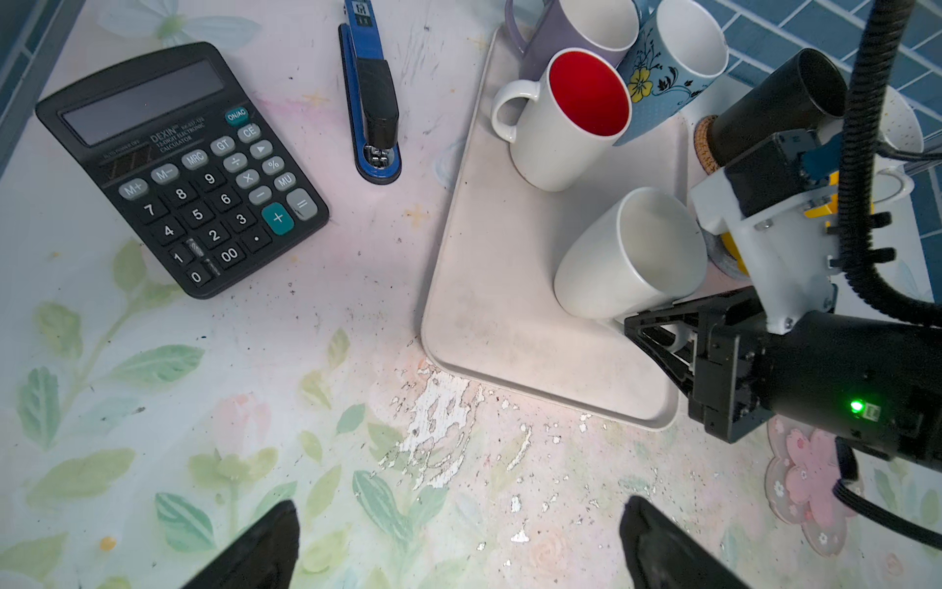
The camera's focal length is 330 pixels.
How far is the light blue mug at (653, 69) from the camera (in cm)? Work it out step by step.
True span ≈ 7.2 cm
Edge pixels: (633, 45), (685, 105)
Apparent span = √((685 − 633)² + (105 − 45)²) = 79 px
Distance = focal length × true span / apparent span = 330 × 7.2 / 79 = 30.1 cm
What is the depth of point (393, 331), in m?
0.284
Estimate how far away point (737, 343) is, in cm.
17.7
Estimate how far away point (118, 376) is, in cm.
22.8
